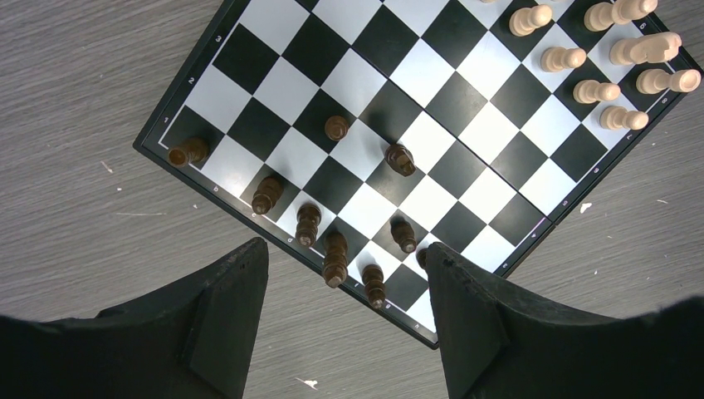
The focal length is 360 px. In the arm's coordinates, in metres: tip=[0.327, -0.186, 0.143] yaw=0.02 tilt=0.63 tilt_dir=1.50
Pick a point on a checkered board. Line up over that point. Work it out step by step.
Checkered board: at (417, 66)
Where the gripper would land: (338, 189)
Offset right in the picture: about 0.052 m
Offset up in the picture: about 0.082 m
Picture right, in the arm's axes = (cos(yaw), sin(yaw)) = (cos(0.02), sin(0.02)) = (1.000, 0.020)
Picture up, in the arm's axes = (-sin(yaw), cos(yaw)) = (-0.020, 1.000)
Move = offset right * picture right + offset up * picture up = 0.052 * (1.000, 0.020) + 0.082 * (-0.020, 1.000) = (0.050, 0.083) m
Goal = tip + move = (0.327, -0.186) + (0.050, 0.083) = (0.377, -0.103) m
Length of the move = sqrt(0.050^2 + 0.083^2) = 0.097 m
Already lined up (within 0.02 m)? 0.097 >= 0.02, so no
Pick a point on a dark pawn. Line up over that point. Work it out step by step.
Dark pawn: at (189, 153)
Where the gripper would land: (338, 189)
Offset right in the picture: about -0.090 m
Offset up in the picture: about 0.029 m
Picture right, in the arm's axes = (cos(yaw), sin(yaw)) = (cos(0.02), sin(0.02)) = (1.000, 0.020)
Picture up, in the arm's axes = (-sin(yaw), cos(yaw)) = (-0.020, 1.000)
Move = offset right * picture right + offset up * picture up = -0.090 * (1.000, 0.020) + 0.029 * (-0.020, 1.000) = (-0.091, 0.027) m
Goal = tip + move = (0.327, -0.186) + (-0.091, 0.027) = (0.236, -0.159) m
Length of the move = sqrt((-0.091)^2 + 0.027^2) = 0.095 m
Already lined up (within 0.02 m)? 0.095 >= 0.02, so no
